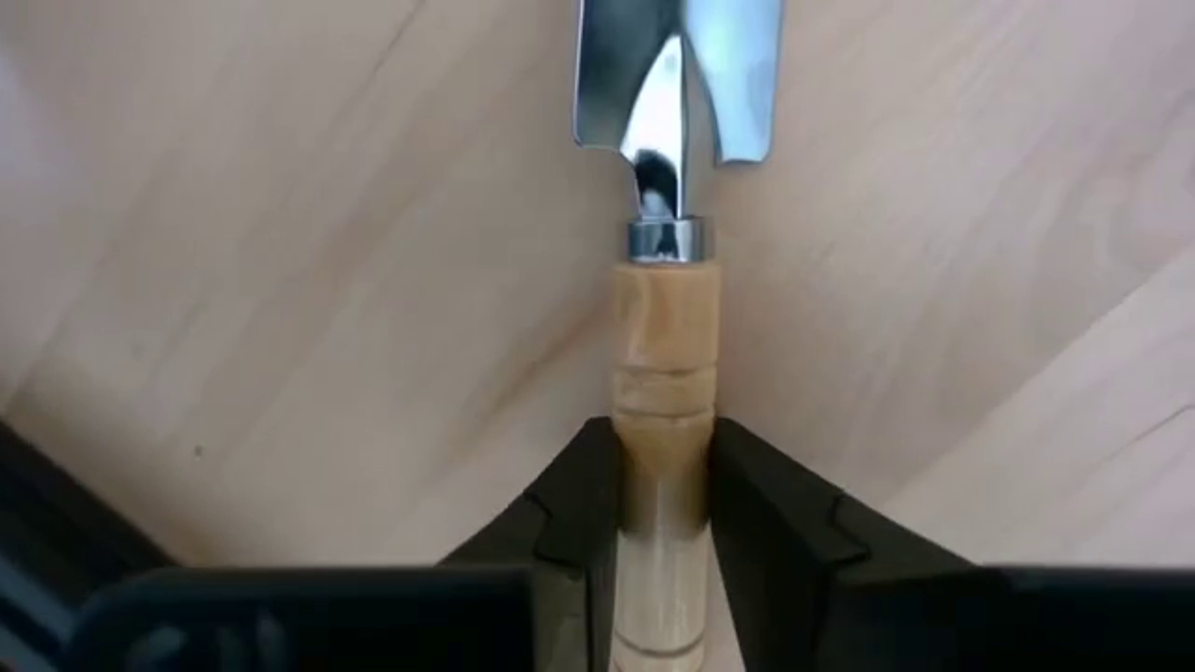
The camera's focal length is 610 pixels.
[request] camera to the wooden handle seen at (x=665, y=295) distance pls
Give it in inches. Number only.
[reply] 3.4
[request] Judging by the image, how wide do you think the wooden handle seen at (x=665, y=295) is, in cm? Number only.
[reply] 1.5
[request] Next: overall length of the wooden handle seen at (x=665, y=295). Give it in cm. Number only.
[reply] 4.2
